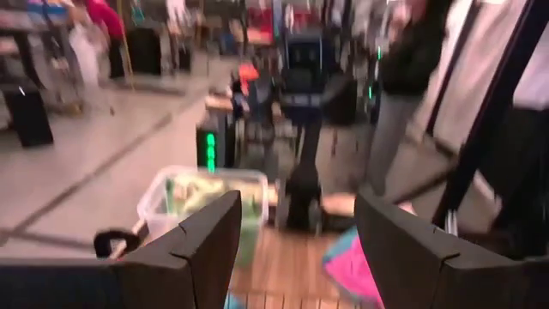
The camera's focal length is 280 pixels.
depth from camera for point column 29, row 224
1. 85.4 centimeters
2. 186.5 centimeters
2.
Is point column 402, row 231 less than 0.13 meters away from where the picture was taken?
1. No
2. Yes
2.
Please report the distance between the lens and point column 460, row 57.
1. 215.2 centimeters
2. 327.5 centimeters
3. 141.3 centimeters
2.
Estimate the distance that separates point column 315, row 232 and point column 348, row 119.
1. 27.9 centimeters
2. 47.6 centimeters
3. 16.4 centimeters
2.
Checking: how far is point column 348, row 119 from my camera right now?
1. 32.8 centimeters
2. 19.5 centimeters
1.
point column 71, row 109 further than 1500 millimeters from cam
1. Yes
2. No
1.
